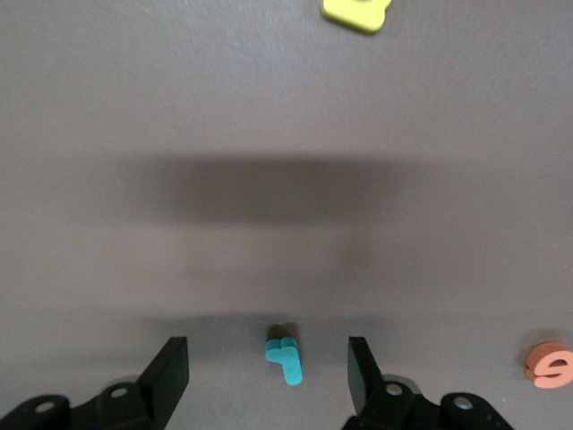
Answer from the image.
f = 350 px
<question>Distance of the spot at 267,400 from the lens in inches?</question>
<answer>Roughly 7.6 inches</answer>
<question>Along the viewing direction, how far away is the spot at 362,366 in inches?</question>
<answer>Roughly 5.0 inches</answer>
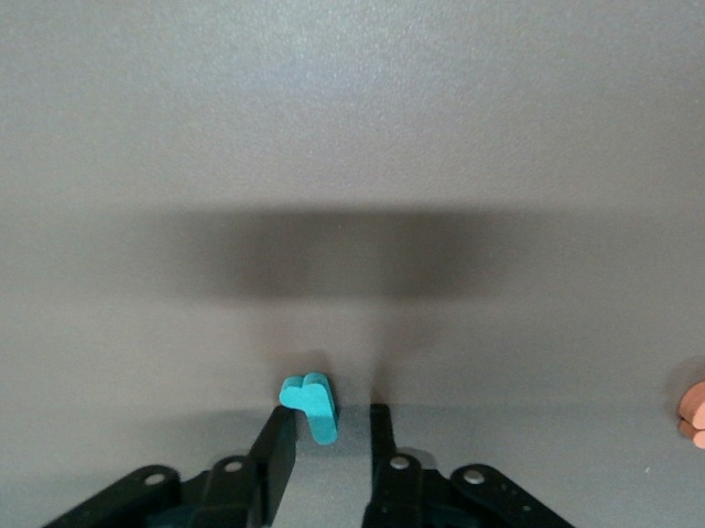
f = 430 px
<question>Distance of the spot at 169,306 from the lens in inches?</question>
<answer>Roughly 5.7 inches</answer>
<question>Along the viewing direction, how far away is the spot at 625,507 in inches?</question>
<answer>Roughly 6.8 inches</answer>
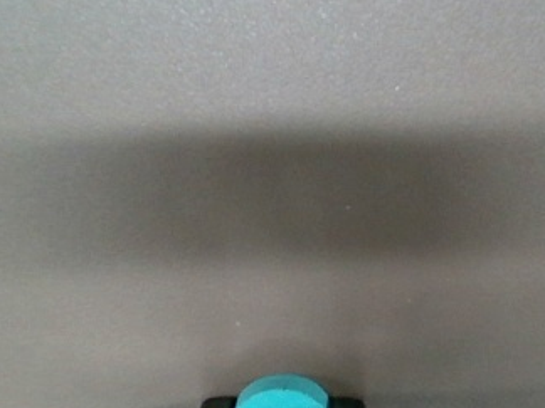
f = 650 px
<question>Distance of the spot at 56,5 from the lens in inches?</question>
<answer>Roughly 5.5 inches</answer>
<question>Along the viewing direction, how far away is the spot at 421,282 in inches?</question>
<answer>Roughly 5.8 inches</answer>
